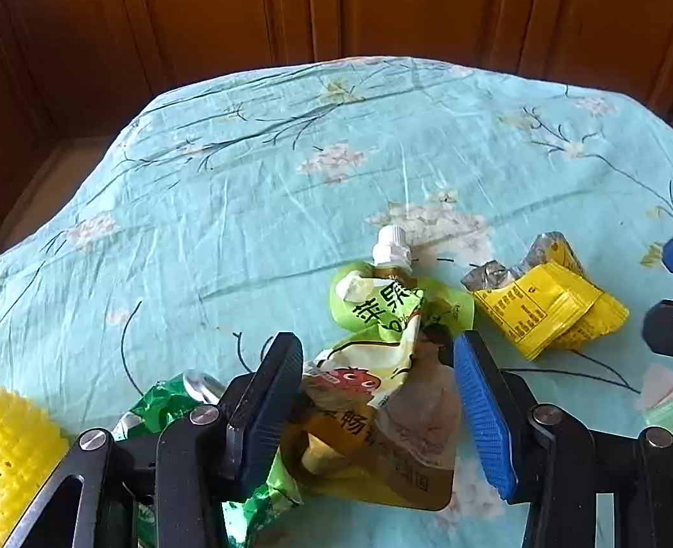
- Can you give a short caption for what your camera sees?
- A gripper reaches toward a crumpled pouch with a white cap, among other wrappers on a floral cloth.
- What's the z-distance of the point at 444,494 from the camera? Reply in plain English.
- 120 mm from the camera.
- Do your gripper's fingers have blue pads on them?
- Yes, there are blue pads on the gripper's fingers.
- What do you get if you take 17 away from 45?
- 28
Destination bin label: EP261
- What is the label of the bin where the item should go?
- The destination bin label is EP261.
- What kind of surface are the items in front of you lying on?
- A light blue floral cloth
